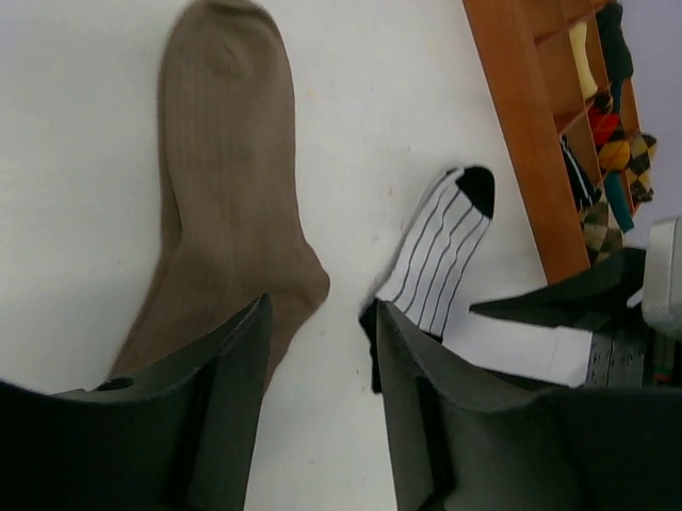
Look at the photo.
Q1. how far away is the white sock at [442, 256] from the camera in this shot
Answer in millimeters. Don't use digits.
A1. three hundred forty-nine millimetres

Q2. farther from camera: the tan sock at [229, 202] or the spot at [375, 152]?
A2. the spot at [375, 152]

Q3. How do the spot at [164, 162] and the spot at [553, 369] compare, which is closer to the camera?
A3. the spot at [164, 162]

Q4. Is the tray at [522, 138] nearer to the point the photo was taken from than the spot at [71, 279]? (Y/N)
A4. N

Q5. Depth to the spot at [599, 294], please. Answer in millimeters. Don't use digits.
A5. two hundred ten millimetres

